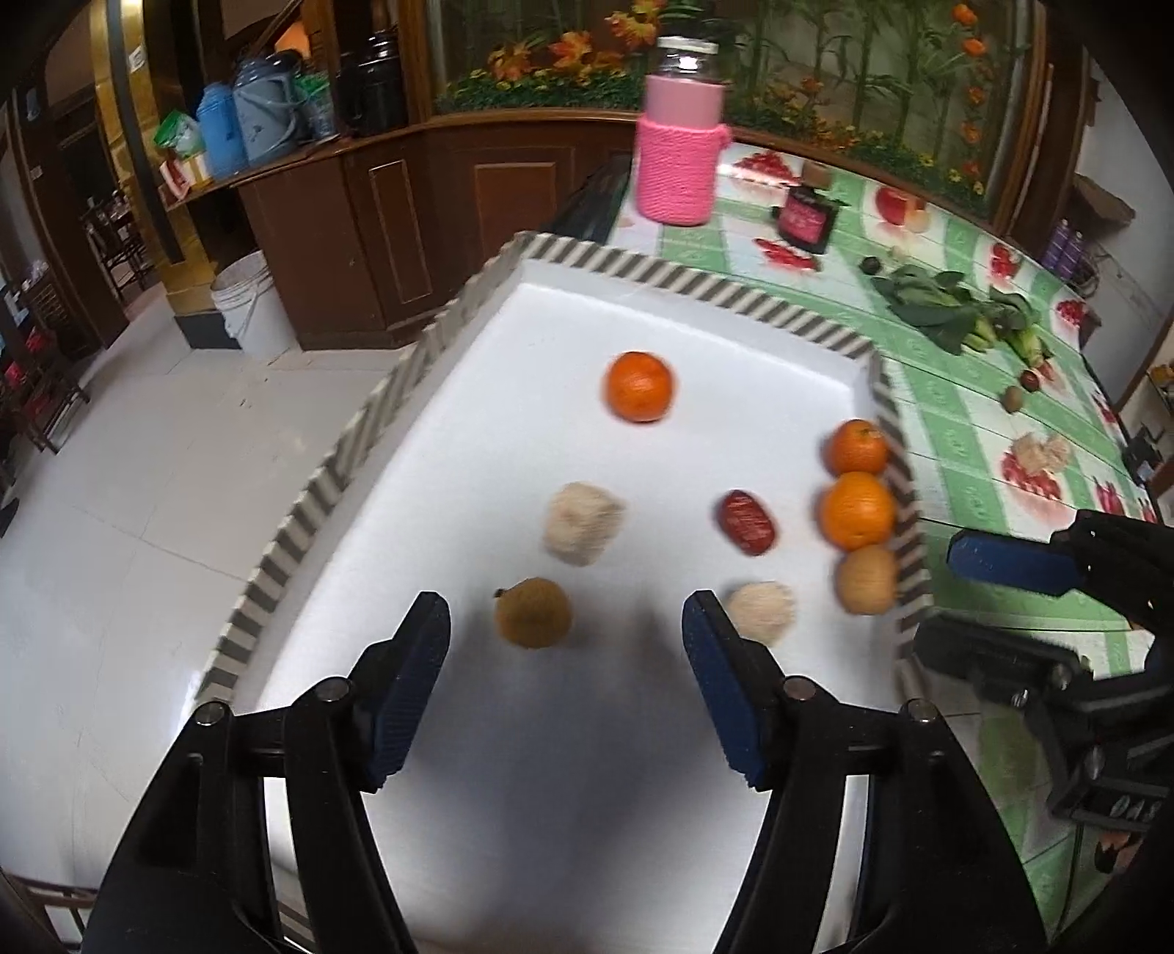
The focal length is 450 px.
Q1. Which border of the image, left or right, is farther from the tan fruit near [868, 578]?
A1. Left

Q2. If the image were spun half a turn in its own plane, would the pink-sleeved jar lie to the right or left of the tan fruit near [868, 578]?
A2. Right

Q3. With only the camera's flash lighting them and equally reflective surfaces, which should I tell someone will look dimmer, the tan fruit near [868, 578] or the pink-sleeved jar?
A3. The pink-sleeved jar

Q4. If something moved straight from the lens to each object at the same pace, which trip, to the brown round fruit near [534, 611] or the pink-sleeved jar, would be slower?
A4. The pink-sleeved jar

